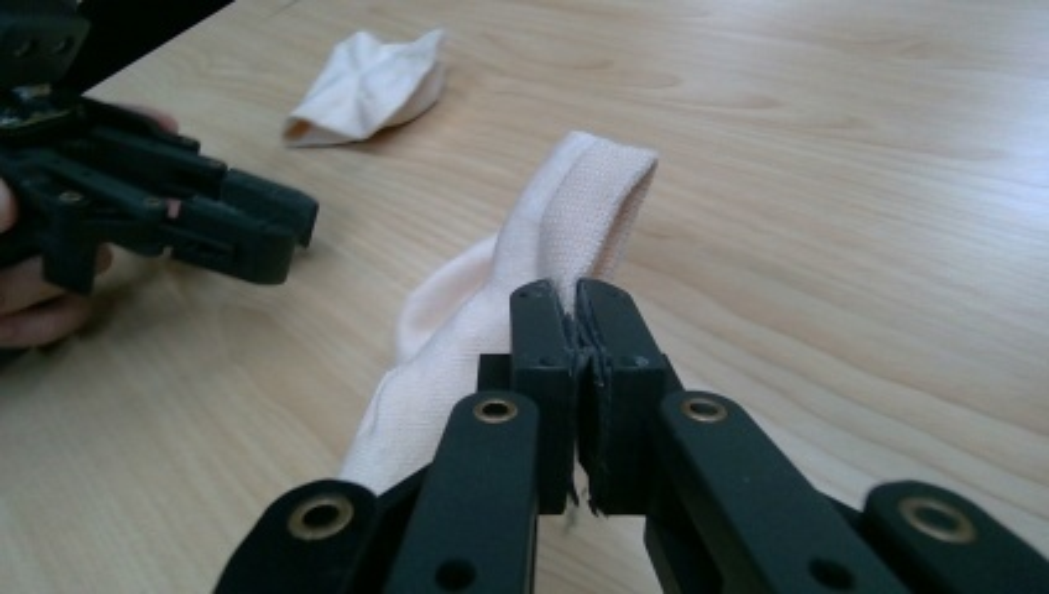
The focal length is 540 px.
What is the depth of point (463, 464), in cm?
6.1
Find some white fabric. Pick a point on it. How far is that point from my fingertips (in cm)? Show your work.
Where the fingertips would meet: at (566, 327), depth ≈ 11.2 cm
White fabric: at (377, 87), depth ≈ 28.3 cm
Ahead = object depth − fingertip depth = 28.3 − 11.2 = 17.1 cm
Right of the fingertips ≈ -8.6 cm
Down from the fingertips ≈ -11.6 cm
Straight-line distance = √(ahead² + right² + down²) = √(17.1² + (-8.6)² + (-11.6)²) = 22.4 cm
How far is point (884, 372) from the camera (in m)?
0.16
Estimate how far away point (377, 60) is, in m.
0.31
